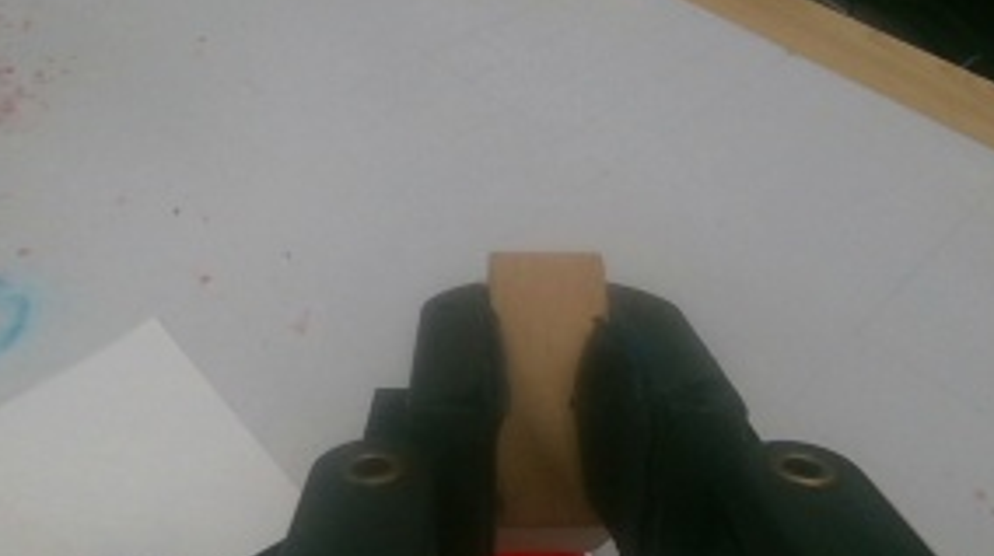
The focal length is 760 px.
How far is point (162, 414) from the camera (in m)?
0.24
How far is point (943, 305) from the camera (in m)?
0.29
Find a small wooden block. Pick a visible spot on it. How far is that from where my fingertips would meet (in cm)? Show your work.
Where the fingertips would meet: at (541, 386), depth ≈ 11.2 cm
Small wooden block: at (544, 372), depth ≈ 9.8 cm
Ahead = object depth - fingertip depth = 9.8 - 11.2 = -1.4 cm
Right of the fingertips ≈ -0.1 cm
Down from the fingertips ≈ -0.3 cm
Distance = √(ahead² + right² + down²) = √((-1.4)² + (-0.1)² + (-0.3)²) = 1.4 cm
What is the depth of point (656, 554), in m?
0.08
